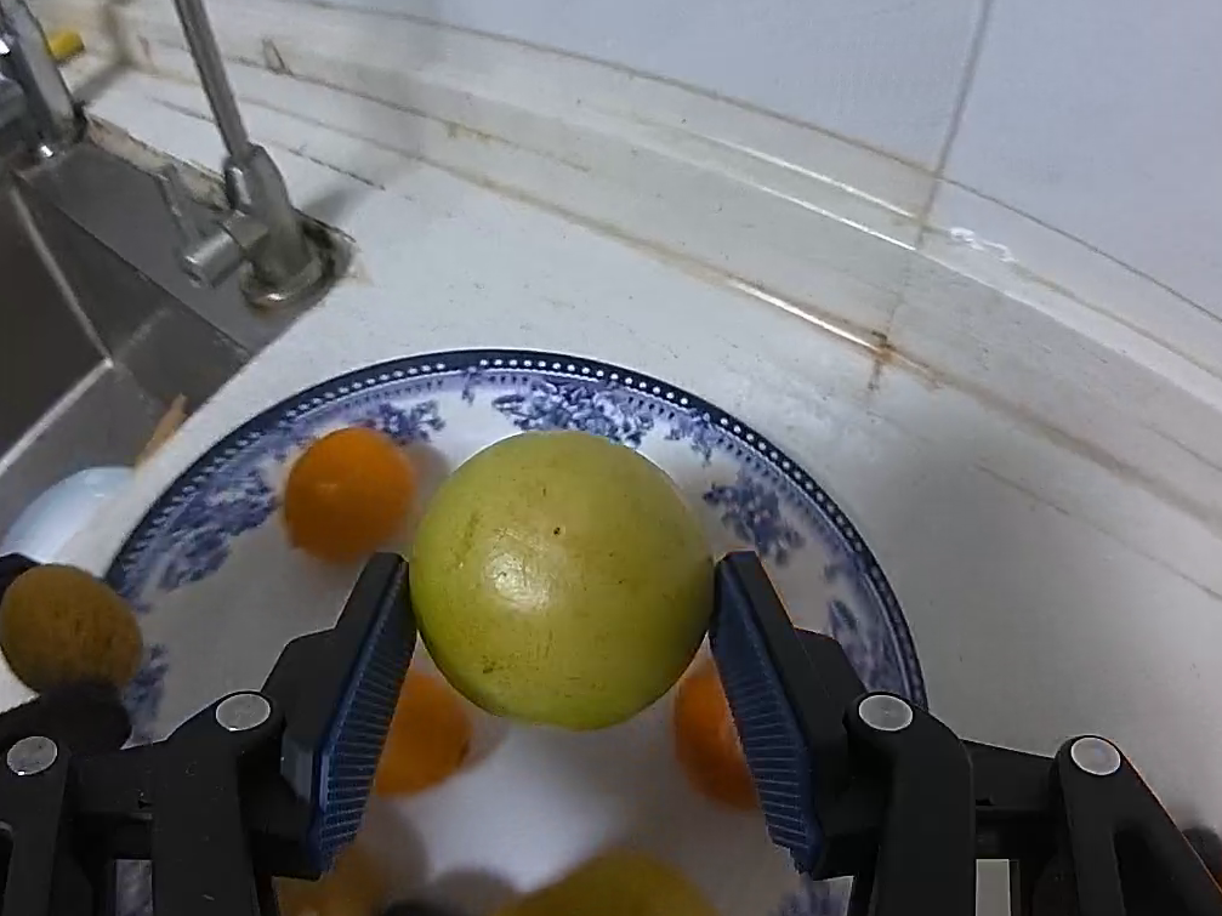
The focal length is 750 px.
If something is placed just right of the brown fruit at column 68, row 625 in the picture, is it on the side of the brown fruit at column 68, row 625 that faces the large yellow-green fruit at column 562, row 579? yes
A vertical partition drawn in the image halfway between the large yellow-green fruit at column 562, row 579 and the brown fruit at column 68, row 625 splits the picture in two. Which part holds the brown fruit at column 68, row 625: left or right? left
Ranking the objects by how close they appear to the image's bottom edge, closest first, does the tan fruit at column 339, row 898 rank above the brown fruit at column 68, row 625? yes
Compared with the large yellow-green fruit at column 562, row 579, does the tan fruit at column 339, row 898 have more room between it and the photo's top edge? yes
